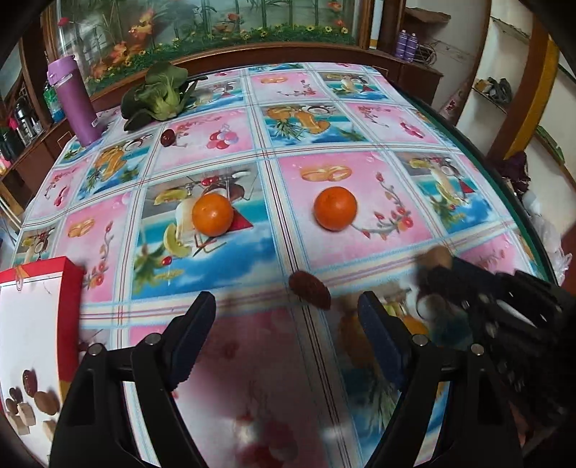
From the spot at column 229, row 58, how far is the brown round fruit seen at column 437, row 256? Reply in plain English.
As the crow flies, the spot at column 229, row 58 to the brown round fruit seen at column 437, row 256 is 48.1in.

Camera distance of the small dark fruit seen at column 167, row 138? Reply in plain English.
The distance from the camera to the small dark fruit seen at column 167, row 138 comes out to 9.4in.

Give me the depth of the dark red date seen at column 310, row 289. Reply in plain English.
The depth of the dark red date seen at column 310, row 289 is 5.4in.

